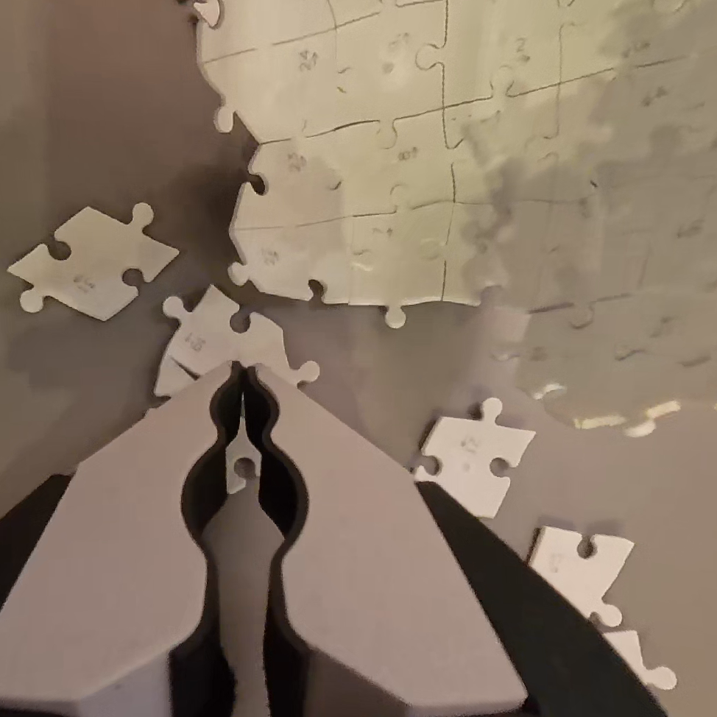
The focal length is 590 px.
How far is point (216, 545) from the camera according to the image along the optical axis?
0.475ft

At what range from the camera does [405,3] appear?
0.523 feet

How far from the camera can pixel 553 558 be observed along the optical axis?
0.173m

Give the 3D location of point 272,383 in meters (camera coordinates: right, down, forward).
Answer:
(-0.019, 0.006, 0.121)

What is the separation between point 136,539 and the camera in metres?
0.076

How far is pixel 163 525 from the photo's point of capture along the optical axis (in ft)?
0.262

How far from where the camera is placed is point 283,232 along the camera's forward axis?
0.527 feet

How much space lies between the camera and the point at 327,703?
6.7cm

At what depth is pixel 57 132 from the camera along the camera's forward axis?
156mm

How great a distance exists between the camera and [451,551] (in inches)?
3.30

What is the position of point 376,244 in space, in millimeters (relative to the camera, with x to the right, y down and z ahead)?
(2, -30, 173)

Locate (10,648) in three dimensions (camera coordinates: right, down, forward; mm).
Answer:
(-40, 34, 58)
